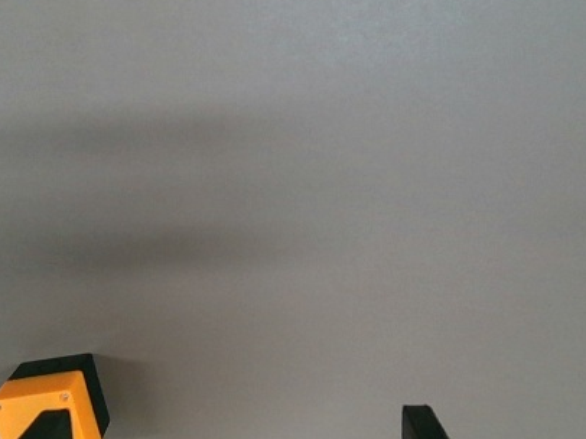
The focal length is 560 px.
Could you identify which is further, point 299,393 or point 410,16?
point 299,393

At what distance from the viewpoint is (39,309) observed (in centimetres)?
50.6

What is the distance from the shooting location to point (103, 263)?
19.53 inches

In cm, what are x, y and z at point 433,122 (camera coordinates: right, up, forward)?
(11.8, 8.2, 47.3)

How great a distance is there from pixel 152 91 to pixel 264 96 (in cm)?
9.3

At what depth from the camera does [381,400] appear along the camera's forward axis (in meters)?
0.549

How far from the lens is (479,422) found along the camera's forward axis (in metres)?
0.561

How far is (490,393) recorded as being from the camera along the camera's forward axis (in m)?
0.552

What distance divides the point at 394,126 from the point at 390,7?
95 mm

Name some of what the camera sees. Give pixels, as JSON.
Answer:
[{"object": "orange cube", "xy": [48, 402]}]

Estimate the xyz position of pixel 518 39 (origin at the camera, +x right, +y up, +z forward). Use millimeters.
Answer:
(184, 147, 457)

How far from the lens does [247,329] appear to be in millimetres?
521

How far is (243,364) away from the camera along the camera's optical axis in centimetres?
53.1

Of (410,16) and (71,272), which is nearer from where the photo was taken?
(410,16)

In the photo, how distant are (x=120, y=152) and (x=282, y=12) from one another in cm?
17.7

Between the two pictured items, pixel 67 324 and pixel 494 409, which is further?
pixel 494 409

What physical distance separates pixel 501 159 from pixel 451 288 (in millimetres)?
124

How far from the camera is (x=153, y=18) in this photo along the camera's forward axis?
44.0 centimetres
